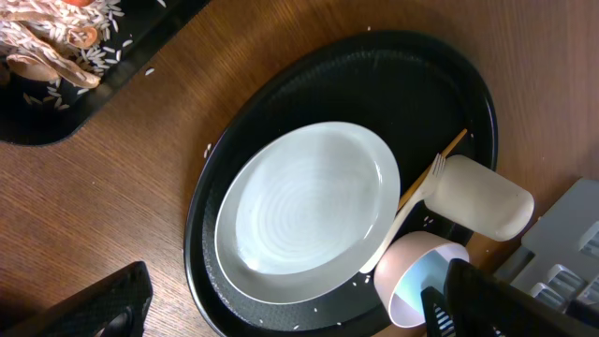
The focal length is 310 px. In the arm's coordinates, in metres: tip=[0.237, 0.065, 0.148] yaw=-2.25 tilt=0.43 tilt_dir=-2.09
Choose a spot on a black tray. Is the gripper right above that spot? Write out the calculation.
Black tray: at (387, 80)
Going straight down, the gripper lands at: (217, 145)
Gap right in the picture: about 0.158 m
Gap up in the picture: about 0.037 m
Picture right, in the arm's axes = (cos(yaw), sin(yaw)) = (cos(-2.25), sin(-2.25)) = (-0.628, -0.778)
Picture up, in the arm's axes = (-sin(yaw), cos(yaw)) = (0.778, -0.628)
Move = gap right * picture right + gap up * picture up = 0.158 * (-0.628, -0.778) + 0.037 * (0.778, -0.628) = (-0.070, -0.146) m
New position = tip + move = (0.237, 0.065) + (-0.070, -0.146) = (0.167, -0.081) m
Length of the move = sqrt((-0.070)^2 + (-0.146)^2) = 0.162 m
Lined up (within 0.02 m)? 0.162 >= 0.02, so no
